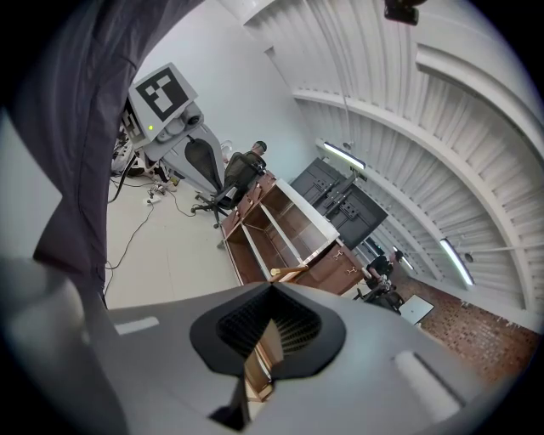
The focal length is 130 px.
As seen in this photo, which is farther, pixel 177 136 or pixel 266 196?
pixel 266 196

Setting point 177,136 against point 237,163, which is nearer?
point 177,136

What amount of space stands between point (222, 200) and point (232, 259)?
0.753 m

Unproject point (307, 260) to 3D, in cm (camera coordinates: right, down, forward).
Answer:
(22.7, 27.9, 80.5)

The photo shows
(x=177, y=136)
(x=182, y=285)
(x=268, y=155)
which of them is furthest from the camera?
(x=268, y=155)

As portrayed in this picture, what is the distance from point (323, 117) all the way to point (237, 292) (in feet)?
11.344

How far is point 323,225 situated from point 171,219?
1511mm

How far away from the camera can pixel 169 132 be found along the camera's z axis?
0.120 meters

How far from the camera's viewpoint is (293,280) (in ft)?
2.644

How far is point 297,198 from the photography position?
3.213ft

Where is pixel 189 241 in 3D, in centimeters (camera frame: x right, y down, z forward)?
(-87.2, 25.2, 121.1)

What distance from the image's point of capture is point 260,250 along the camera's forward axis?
1173mm

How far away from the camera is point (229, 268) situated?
1334 millimetres

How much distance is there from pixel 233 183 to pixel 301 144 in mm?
2730

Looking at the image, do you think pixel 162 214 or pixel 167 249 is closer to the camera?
pixel 167 249

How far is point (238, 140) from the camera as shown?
2.427 metres

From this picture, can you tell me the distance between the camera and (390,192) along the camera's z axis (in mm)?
2228

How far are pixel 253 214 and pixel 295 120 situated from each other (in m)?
2.862

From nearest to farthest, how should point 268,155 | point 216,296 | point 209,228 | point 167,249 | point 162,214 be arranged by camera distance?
1. point 216,296
2. point 167,249
3. point 162,214
4. point 209,228
5. point 268,155

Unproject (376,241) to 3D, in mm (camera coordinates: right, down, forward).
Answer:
(4122, 943, 4232)

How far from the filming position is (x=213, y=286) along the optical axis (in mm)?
1035

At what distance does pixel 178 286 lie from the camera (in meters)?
0.803

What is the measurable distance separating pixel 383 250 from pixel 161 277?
6178 mm
